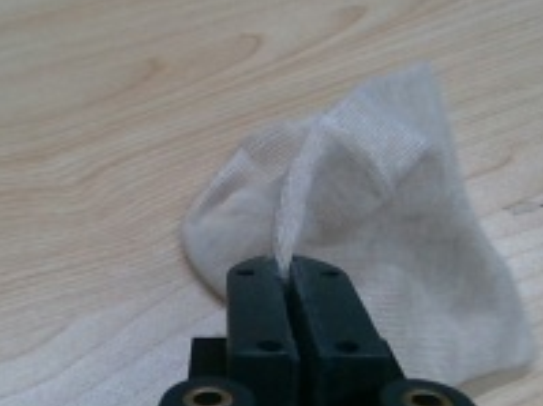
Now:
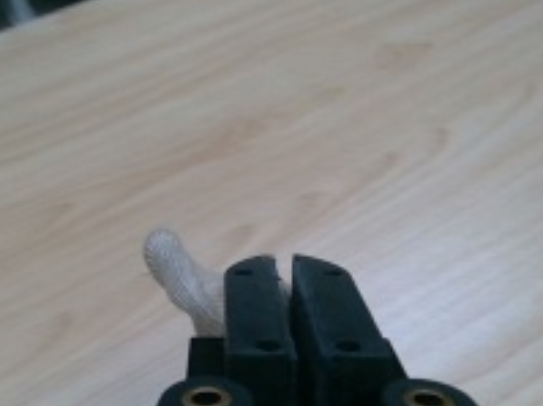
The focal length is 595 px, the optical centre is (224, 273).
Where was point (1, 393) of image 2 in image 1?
[81, 122]
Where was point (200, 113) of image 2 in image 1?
out of view
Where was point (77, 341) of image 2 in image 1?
[170, 85]
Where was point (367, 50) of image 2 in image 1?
out of view
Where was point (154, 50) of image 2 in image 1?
out of view
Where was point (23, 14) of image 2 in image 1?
out of view
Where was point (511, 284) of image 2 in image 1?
out of view
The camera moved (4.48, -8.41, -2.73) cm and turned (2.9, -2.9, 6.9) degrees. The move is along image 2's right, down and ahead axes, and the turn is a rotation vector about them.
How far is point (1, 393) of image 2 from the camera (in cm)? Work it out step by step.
Match in image 1: (81, 122)
Lens distortion: small
With the camera's turn undone = (81, 122) rotated by (-2.9, 2.9, -6.9) degrees = (99, 171)
Shift in y = 171 − 393 = -222 px
Pixels from centre = 171 − 273 = -102 px
Depth = (focal length × move down − pixels from centre × move ahead) / shift = (595 × (-8.41) − (-102) × (-2.73)) / (-222) = (-5003.95 − 278.46) / (-222) = -5282.41 / (-222) = 23.8 cm
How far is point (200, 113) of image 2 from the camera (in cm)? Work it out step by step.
Match in image 1: out of view, so can't triangulate
Depth ≈ 32.8 cm
